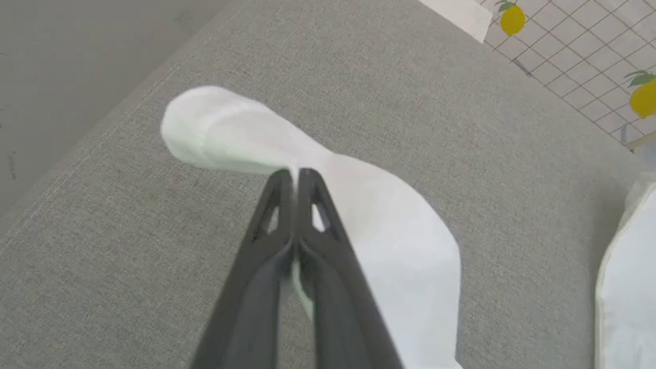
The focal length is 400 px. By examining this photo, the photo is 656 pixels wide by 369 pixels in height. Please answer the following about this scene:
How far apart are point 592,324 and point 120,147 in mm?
385

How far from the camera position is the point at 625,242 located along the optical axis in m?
0.361

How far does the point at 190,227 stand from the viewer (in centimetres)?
25.1

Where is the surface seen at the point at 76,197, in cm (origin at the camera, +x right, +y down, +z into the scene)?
(-15.9, 0.9, 23.5)

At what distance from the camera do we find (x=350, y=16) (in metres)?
0.376

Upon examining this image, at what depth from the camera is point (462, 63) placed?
41.4 cm

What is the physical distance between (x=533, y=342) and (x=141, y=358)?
10.63 inches

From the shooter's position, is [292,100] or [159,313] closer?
[159,313]

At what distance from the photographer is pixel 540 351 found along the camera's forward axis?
0.311 meters

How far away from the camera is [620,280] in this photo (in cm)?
35.7

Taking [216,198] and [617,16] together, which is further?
[617,16]

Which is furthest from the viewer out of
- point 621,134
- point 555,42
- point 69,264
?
point 621,134

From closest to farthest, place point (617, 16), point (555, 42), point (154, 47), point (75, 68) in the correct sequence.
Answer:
point (75, 68), point (154, 47), point (617, 16), point (555, 42)

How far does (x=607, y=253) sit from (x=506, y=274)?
103 mm

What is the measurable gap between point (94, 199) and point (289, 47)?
7.73 inches

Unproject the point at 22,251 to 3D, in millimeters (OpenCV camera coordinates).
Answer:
(-180, 40, 215)

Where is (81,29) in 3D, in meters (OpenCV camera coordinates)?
(-0.461, -0.291, 0.672)

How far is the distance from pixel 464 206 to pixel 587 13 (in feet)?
2.398

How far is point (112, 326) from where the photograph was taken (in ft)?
0.715

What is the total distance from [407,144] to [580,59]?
77.4 centimetres

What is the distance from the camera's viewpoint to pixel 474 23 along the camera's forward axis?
0.857 meters

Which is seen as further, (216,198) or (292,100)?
(292,100)

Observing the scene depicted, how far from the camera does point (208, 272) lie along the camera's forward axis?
0.245 meters
